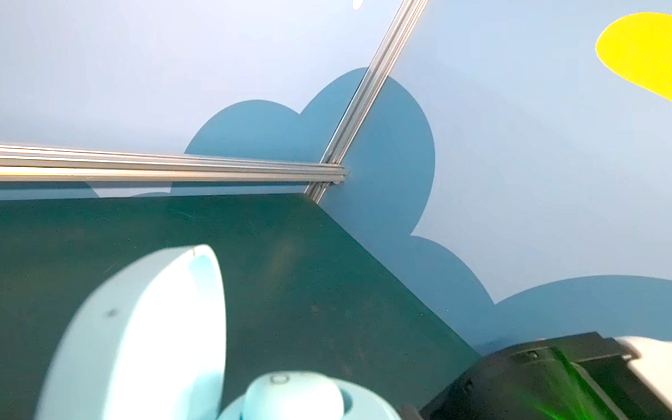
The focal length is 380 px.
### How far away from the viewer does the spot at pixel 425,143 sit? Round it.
Roughly 79 centimetres.

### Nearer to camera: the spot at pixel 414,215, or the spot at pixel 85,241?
The nearer one is the spot at pixel 85,241.

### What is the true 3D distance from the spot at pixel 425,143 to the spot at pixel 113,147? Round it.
~57 centimetres

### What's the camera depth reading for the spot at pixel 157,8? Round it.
I'd estimate 44 centimetres.

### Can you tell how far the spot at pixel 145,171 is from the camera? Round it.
It's roughly 50 centimetres from the lens.

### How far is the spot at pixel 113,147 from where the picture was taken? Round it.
Looks like 50 centimetres.

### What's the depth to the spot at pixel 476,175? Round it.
About 75 centimetres.

